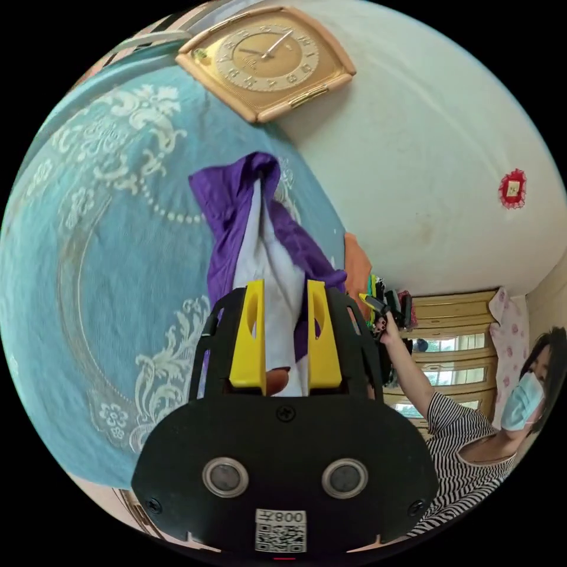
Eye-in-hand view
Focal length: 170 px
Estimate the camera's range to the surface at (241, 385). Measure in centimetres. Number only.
6.2
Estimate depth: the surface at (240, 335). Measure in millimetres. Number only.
81
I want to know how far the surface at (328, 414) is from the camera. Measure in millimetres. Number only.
46
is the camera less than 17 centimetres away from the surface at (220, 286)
no
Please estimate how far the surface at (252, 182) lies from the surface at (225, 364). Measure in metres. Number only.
0.330
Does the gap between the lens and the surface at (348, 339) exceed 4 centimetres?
yes
